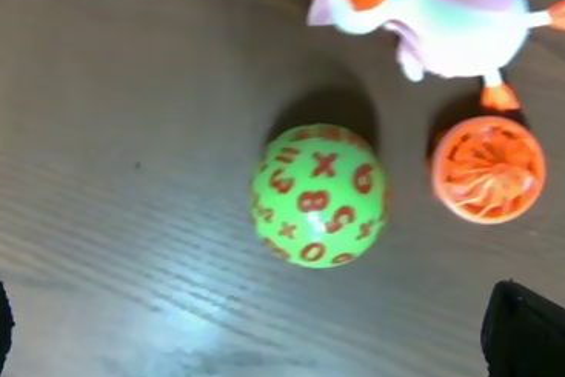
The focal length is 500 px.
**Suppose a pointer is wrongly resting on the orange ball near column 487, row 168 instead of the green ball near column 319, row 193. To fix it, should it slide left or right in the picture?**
Left.

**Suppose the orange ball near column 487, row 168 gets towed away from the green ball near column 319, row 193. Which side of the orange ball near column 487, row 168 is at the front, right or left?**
Right.

